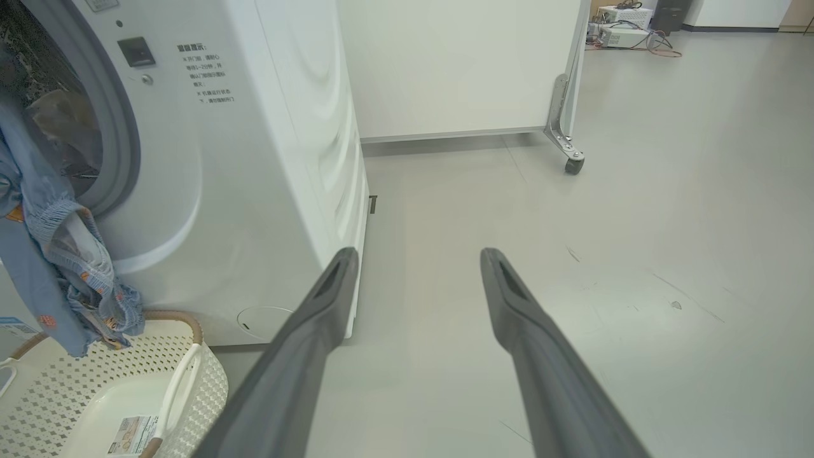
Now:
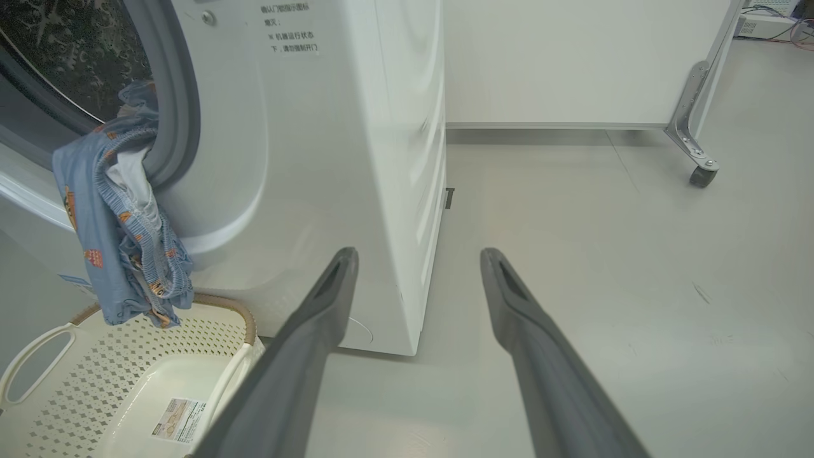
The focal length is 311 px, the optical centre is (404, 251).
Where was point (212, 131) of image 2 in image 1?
[149, 163]
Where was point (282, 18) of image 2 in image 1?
[206, 81]
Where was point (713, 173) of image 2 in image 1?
[581, 162]
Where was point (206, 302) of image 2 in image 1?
[150, 317]
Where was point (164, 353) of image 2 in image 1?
[109, 379]
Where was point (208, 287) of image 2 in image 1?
[149, 304]
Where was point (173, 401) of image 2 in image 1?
[125, 420]
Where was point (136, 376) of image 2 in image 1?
[82, 405]
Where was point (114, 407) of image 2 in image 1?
[63, 437]
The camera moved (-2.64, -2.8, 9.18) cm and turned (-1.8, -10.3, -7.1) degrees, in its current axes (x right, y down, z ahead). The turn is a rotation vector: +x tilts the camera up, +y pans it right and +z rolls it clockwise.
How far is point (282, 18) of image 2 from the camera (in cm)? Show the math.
In image 1: (206, 81)
Lens distortion: small
Corrected for the turn = (206, 81) rotated by (1.8, 10.3, 7.1) degrees = (295, 65)
Disparity in y = 65 - 18 = 47 px
Pixels from centre = 65 - 251 = -186 px
Depth = (focal length * move down - pixels from centre * move ahead) / disparity = (311 * (-2.8) - (-186) * 9.18) / 47 = (-870.8 - (-1707.48)) / 47 = 836.68 / 47 = 17.8 cm
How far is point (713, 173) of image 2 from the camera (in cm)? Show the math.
In image 1: (581, 162)
Lens distortion: too large to triangulate
Estimated depth ~ 70.1 cm
